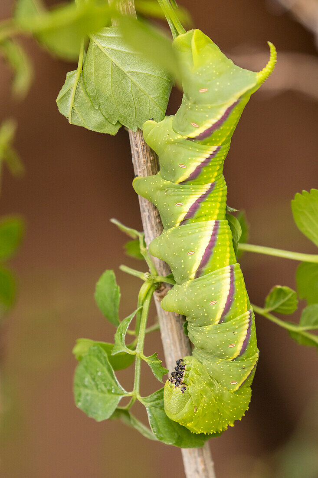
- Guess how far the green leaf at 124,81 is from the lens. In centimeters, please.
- about 11.6 centimeters
